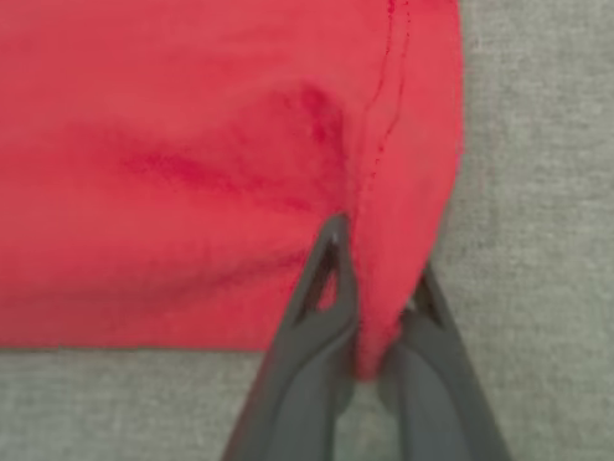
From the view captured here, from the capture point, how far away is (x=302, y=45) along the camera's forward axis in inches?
5.26

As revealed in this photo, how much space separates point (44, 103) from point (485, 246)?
0.335 ft

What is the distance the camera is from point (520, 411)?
0.334ft

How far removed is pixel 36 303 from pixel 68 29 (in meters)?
0.071

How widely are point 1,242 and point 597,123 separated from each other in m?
0.123

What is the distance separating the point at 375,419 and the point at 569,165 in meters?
0.063

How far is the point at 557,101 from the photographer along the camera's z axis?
4.89 inches

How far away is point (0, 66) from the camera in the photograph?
15.1 centimetres

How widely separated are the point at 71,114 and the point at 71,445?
0.068 meters

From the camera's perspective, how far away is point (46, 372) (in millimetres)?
125

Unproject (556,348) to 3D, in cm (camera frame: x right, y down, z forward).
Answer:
(4.4, 2.1, 10.4)

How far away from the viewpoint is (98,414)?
0.390ft

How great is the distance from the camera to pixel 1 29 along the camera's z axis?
0.159 m

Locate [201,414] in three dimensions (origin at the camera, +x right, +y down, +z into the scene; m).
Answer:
(-0.019, 0.033, 0.114)

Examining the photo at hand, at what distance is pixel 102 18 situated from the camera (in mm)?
153

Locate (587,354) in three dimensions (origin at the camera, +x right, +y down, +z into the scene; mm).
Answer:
(49, 22, 103)

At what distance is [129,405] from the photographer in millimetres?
118

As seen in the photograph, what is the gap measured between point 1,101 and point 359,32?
8.3cm
